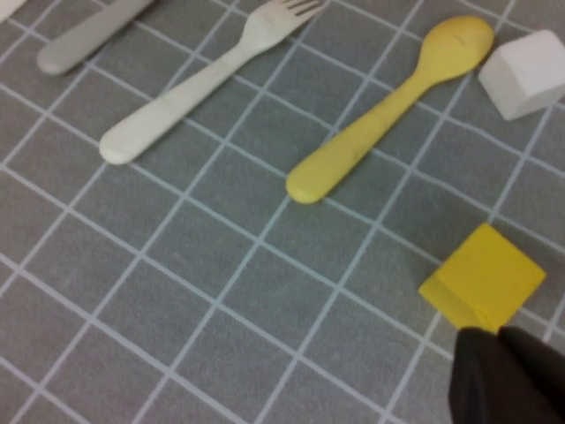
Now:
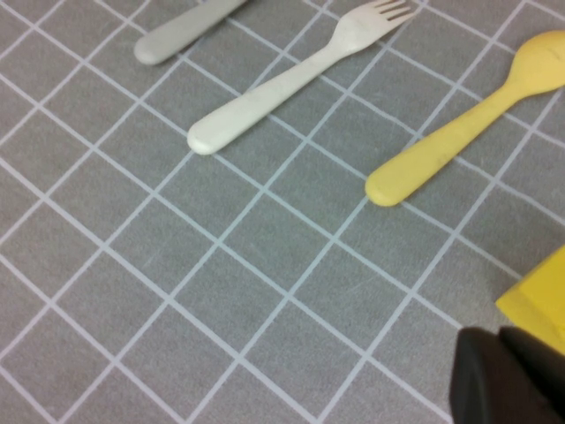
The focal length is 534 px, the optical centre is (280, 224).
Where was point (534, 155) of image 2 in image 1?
[447, 141]
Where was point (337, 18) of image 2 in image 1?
[246, 16]
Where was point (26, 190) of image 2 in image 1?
out of view
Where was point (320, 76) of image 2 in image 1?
[234, 75]
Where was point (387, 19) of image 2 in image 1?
[296, 15]
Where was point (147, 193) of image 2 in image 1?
[61, 210]
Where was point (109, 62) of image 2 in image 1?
[12, 75]
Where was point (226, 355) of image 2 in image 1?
[155, 371]
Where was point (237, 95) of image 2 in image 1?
[150, 100]
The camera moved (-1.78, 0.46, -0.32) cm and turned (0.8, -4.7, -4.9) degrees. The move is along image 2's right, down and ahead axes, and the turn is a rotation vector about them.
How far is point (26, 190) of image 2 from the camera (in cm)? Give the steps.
In image 1: out of view, so can't triangulate
Depth ≈ 30.5 cm
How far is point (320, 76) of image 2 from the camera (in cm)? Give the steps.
In image 1: (234, 75)
Lens distortion: small
Corrected for the turn = (234, 75) rotated by (-0.8, 4.7, 4.9) degrees = (290, 82)
Disparity in x = 290 - 320 = -30 px
Pixels from centre = 290 - 280 = 10 px
Depth = (focal length × move right - pixels from centre × move ahead) / disparity = (534 × (-1.78) - 10 × (-0.32)) / (-30) = (-950.52 - (-3.2)) / (-30) = -947.32 / (-30) = 31.6 cm
